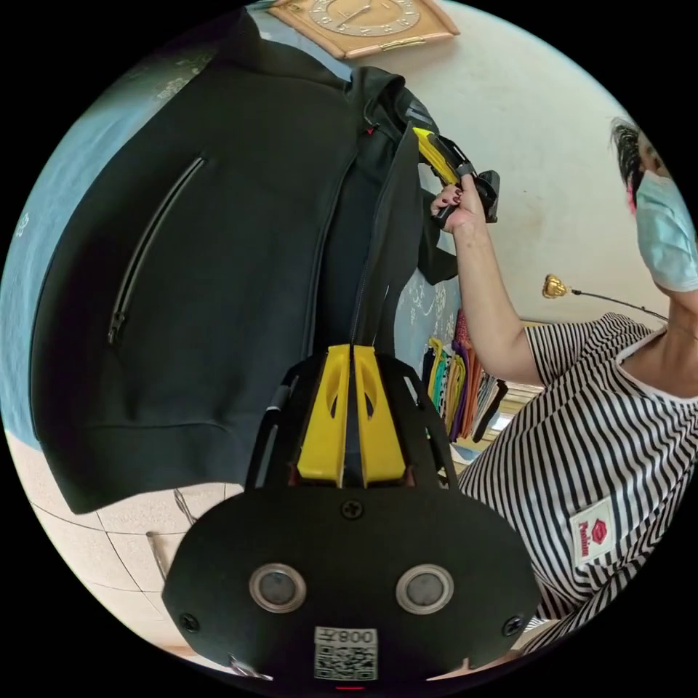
Less than 8 cm from the camera: is that where the point at x=230, y=327 is?
=> no
Point to the black jacket, then give the depth in centimeters.
=> x=218, y=291, 15.9 cm
Is the separation between the point at x=435, y=286 and the camera under 100 cm?
=> yes
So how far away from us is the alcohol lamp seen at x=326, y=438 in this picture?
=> not found
